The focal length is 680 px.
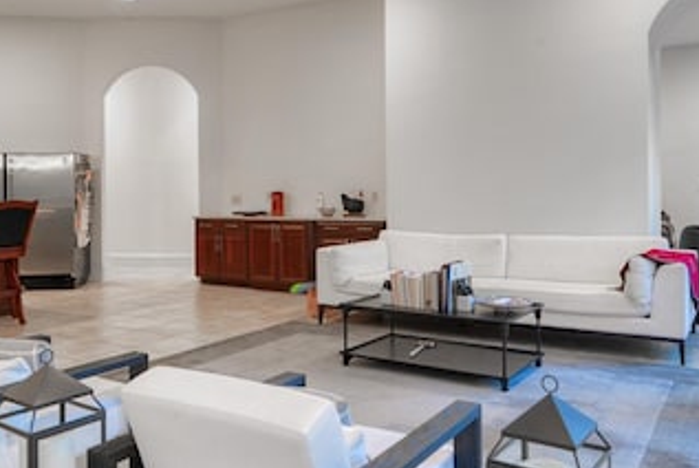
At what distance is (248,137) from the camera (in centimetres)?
861

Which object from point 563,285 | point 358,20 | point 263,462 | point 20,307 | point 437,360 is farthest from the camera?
point 358,20

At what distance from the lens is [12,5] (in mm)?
7920

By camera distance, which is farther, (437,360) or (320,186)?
(320,186)

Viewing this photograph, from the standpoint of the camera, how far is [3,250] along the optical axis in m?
5.97

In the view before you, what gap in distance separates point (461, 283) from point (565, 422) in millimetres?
3009

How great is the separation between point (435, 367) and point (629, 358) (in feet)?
4.78

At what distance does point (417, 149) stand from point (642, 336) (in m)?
2.74

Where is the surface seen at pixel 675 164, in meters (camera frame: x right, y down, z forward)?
(5.05, -1.09, 10.21)

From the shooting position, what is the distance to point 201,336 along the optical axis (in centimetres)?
548

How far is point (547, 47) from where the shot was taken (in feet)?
18.7

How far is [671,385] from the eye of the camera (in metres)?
3.98

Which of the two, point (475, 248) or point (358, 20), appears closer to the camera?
point (475, 248)

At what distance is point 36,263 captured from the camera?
8.09 m

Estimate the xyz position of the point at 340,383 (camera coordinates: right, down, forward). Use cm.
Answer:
(-5, 87, 413)

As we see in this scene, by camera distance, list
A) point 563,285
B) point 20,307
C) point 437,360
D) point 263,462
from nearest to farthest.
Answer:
point 263,462 < point 437,360 < point 563,285 < point 20,307

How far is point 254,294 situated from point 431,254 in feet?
7.98

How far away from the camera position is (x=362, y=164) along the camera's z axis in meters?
7.77

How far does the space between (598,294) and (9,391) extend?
3846mm

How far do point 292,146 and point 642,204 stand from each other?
430 centimetres

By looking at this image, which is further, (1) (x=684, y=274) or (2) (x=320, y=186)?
(2) (x=320, y=186)

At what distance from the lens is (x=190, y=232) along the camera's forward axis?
9.66 meters

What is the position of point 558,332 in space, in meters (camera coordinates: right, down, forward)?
(1.67, 0.76, 5.41)
